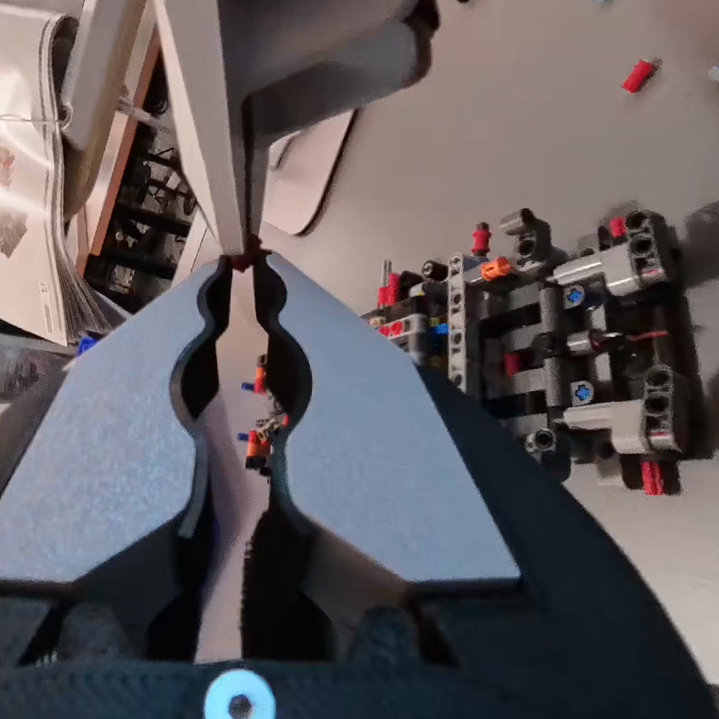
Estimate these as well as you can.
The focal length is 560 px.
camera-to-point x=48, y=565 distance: 6.1 centimetres
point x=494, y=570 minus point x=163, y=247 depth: -379.1 centimetres
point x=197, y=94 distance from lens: 12.0 centimetres
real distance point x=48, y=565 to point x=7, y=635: 0.8 centimetres
